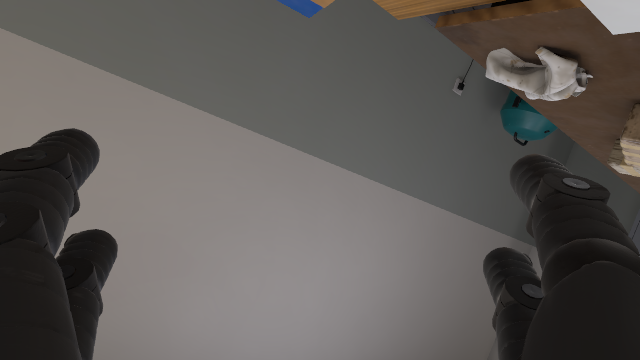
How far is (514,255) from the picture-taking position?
139mm

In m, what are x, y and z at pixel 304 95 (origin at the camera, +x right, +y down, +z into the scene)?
(-0.077, -0.418, 1.944)

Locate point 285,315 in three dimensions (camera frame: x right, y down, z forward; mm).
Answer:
(-191, 751, 2179)

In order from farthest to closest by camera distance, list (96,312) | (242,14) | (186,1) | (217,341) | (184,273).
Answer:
(217,341) → (184,273) → (242,14) → (186,1) → (96,312)

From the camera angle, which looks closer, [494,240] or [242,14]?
[242,14]

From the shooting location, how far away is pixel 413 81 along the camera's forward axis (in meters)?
2.279

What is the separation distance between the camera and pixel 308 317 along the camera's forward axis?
2266 millimetres

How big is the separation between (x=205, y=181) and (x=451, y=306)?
6.952ft

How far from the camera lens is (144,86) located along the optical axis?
157.5 centimetres

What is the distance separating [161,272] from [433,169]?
169.8cm

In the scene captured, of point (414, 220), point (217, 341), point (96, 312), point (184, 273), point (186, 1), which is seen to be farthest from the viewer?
point (414, 220)

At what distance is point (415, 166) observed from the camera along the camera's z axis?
7.994 ft

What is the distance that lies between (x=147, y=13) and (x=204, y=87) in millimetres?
345

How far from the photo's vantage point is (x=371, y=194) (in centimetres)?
230.5

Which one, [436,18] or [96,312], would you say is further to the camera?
[436,18]

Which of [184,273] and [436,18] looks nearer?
[184,273]

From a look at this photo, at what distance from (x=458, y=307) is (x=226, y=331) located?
6.004 ft

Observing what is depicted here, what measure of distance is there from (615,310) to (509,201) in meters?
3.292

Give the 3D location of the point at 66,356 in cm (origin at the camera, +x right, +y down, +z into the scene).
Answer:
(-3.3, 2.3, 5.2)

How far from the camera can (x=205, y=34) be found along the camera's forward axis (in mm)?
1649

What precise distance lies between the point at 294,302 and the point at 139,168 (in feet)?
3.616

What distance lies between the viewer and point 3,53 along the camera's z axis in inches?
52.56

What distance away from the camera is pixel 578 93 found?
29.52 inches
